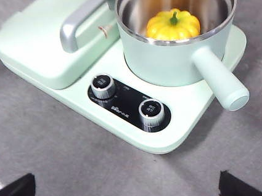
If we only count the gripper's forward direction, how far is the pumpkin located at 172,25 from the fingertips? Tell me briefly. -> Around 30.2 cm forward.
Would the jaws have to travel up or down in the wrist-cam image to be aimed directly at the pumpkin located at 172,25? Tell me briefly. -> Up, in its own frame.
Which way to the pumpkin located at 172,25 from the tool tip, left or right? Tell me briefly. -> Right!
